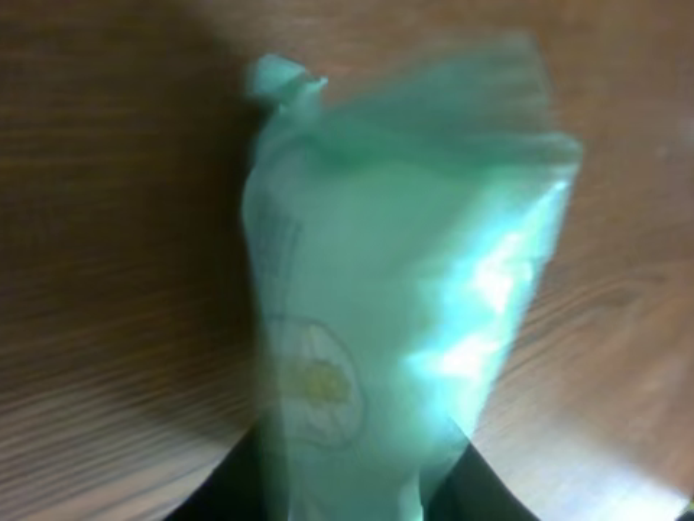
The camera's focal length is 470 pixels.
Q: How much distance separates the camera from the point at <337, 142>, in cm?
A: Roughly 9.7 centimeters.
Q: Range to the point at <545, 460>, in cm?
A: Approximately 24.4 centimeters.
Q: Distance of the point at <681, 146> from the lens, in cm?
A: That's 24.7 centimeters.
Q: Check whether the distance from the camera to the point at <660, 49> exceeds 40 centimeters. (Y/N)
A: N
